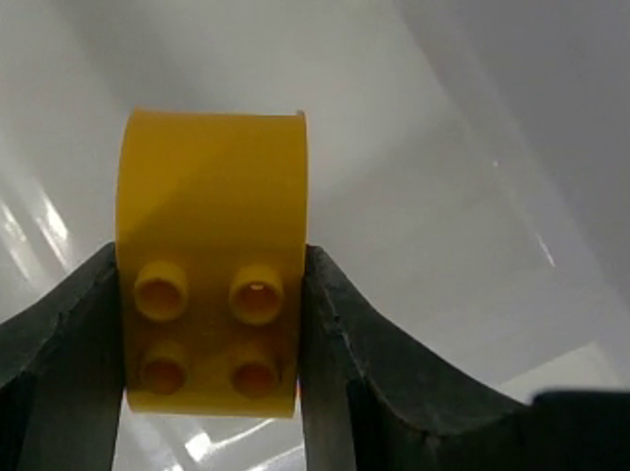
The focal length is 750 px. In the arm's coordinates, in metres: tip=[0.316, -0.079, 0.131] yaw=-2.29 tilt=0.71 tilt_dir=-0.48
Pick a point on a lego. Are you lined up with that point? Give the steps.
Lego: at (214, 184)
Where the gripper would land if lowered vertically: (213, 264)
Gap right in the image ≈ 0.004 m
Gap up in the image ≈ 0.020 m
Image right, in the arm's axes = (cos(yaw), sin(yaw)) = (cos(-2.29), sin(-2.29)) = (-0.659, -0.752)
Image up, in the arm's axes = (-sin(yaw), cos(yaw)) = (0.752, -0.659)
Move = gap right · image right + gap up · image up = 0.004 · (-0.659, -0.752) + 0.020 · (0.752, -0.659) = (0.012, -0.016) m
Goal = tip + move = (0.316, -0.079) + (0.012, -0.016) = (0.328, -0.095) m
Distance to move = √(0.012² + (-0.016)²) = 0.02000 m
Lined up (within 0.02 m)? 0.02000 ≥ 0.02, so no
